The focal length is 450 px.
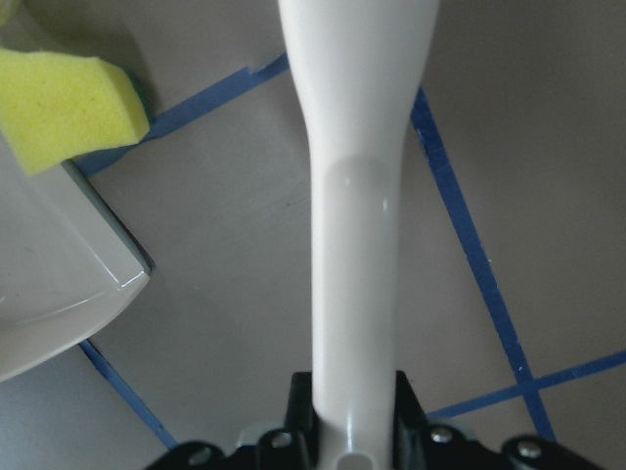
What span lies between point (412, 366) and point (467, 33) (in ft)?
0.620

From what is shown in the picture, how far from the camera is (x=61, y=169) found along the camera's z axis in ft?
0.753

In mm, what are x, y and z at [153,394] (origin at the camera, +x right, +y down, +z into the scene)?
(-110, 107, 299)

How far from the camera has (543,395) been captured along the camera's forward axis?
0.285m

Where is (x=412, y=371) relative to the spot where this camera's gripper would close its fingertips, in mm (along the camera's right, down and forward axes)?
(47, 27, 122)

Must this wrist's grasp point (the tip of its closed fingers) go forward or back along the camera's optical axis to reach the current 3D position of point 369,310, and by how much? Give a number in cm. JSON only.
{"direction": "back", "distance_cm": 3.7}

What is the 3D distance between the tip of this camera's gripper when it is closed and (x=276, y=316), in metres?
0.115

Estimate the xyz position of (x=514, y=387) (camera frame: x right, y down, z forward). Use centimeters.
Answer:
(12.3, 9.7, 28.3)

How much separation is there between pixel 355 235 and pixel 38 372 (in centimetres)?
27.6

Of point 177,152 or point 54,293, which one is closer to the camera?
point 177,152

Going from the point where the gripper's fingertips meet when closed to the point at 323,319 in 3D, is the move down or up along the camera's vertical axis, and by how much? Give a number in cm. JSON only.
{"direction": "up", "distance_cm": 3.6}

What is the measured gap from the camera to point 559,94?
0.681 feet

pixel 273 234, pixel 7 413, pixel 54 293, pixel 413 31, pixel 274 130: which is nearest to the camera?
pixel 413 31

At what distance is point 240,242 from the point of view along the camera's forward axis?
0.247 metres

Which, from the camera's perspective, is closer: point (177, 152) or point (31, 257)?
point (177, 152)

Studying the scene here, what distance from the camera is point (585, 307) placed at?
0.840 feet

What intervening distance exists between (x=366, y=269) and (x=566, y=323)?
0.196 metres

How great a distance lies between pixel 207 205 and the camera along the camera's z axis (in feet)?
0.777

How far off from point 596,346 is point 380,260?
215mm

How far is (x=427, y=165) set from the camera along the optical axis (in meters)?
0.225

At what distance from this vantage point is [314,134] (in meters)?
0.125

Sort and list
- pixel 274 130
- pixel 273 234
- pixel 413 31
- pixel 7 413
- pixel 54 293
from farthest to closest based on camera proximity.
pixel 7 413, pixel 54 293, pixel 273 234, pixel 274 130, pixel 413 31

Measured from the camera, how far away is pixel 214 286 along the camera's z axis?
0.260 meters

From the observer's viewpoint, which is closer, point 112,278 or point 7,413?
point 112,278

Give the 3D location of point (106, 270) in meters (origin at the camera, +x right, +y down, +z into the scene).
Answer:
(-0.121, 0.022, 0.257)

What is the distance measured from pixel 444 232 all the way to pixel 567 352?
0.113 m

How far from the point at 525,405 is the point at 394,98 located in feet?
0.823
